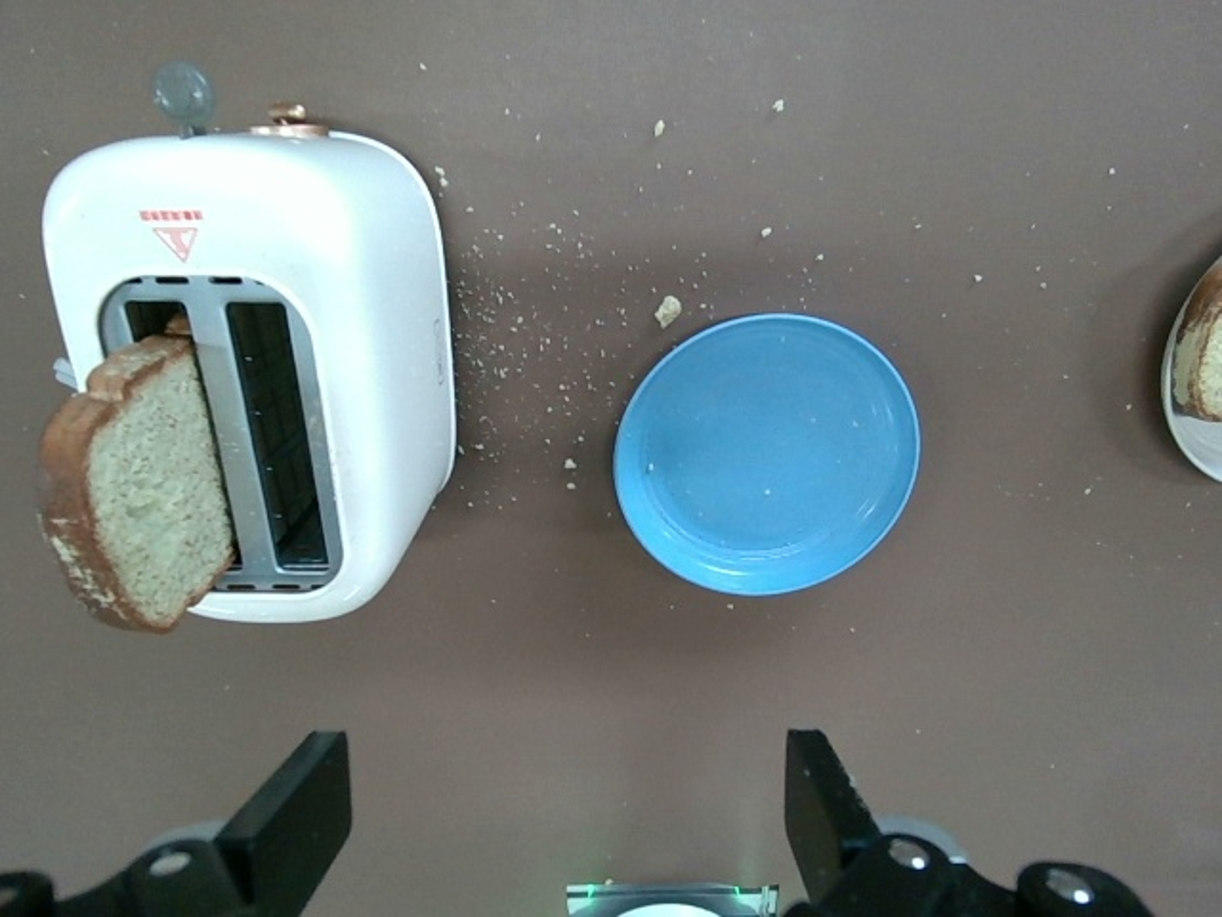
Question: To drag a selection box from the center of the bread slice at 138,526 to the center of the white toaster at 291,234 in top-origin pixel coordinates, would the y displacement be positive or negative?
Answer: negative

Question: As a diptych made by cutting this image in two, which panel omits the bread slice at 138,526, right or left?
Answer: right

